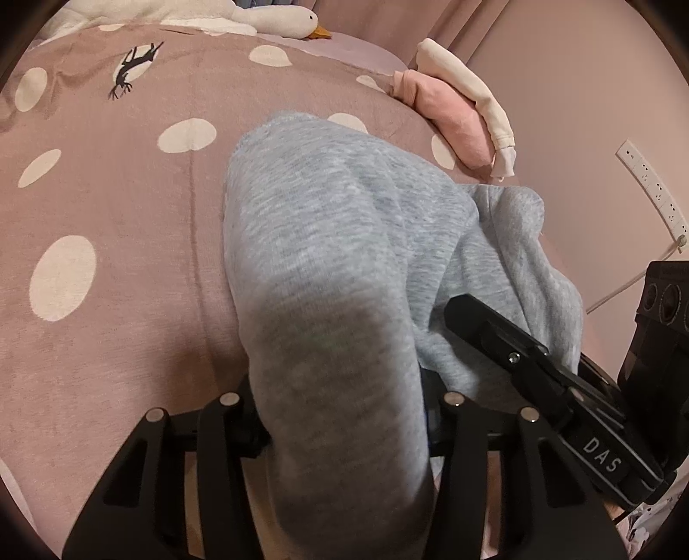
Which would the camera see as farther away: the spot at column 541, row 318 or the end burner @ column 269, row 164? not in the image
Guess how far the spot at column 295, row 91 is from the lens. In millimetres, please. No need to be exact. 257 millimetres
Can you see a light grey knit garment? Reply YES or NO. YES
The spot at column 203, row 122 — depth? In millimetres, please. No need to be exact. 207 millimetres
